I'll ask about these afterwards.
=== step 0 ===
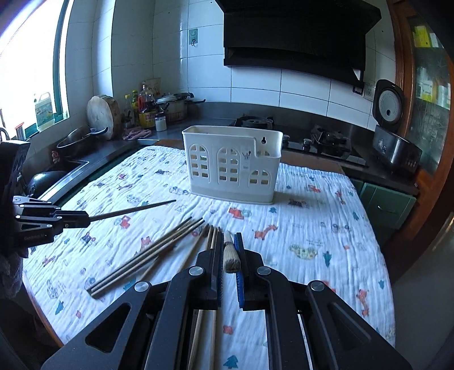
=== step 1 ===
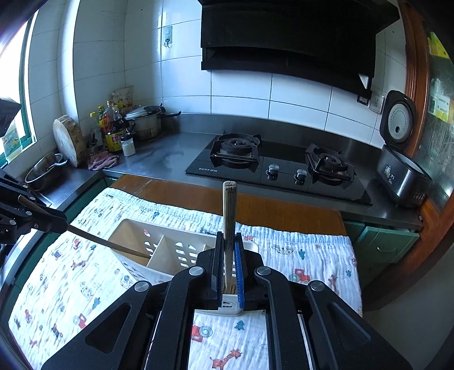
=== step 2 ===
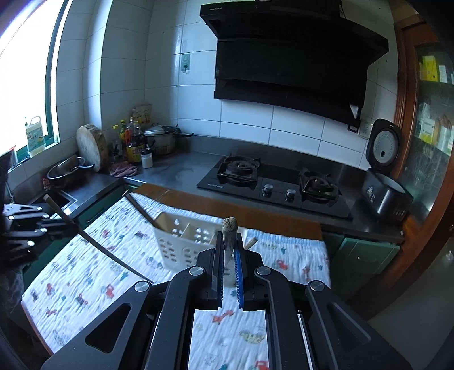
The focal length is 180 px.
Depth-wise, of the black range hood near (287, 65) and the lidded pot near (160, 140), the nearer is the black range hood.
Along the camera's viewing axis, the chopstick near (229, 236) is 0.11 meters out.
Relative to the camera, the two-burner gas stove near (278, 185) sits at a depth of 0.86 meters.
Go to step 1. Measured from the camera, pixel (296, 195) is 0.55 meters away.
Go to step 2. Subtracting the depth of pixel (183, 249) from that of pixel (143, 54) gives 0.58 meters.
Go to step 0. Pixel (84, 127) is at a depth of 0.71 meters.
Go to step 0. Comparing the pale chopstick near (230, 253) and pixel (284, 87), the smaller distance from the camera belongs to the pale chopstick near (230, 253).
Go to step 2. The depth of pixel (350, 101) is 0.69 meters.
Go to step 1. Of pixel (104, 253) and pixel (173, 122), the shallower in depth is pixel (104, 253).
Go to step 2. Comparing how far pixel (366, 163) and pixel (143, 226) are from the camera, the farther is pixel (366, 163).
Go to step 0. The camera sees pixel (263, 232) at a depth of 0.30 meters.
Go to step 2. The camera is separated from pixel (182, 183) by 0.82 meters.
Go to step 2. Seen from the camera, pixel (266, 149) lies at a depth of 1.06 meters.
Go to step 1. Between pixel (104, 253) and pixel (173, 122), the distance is 0.89 meters.
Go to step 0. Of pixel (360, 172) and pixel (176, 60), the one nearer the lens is pixel (360, 172).
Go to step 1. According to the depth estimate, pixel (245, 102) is 0.86 meters from the camera.
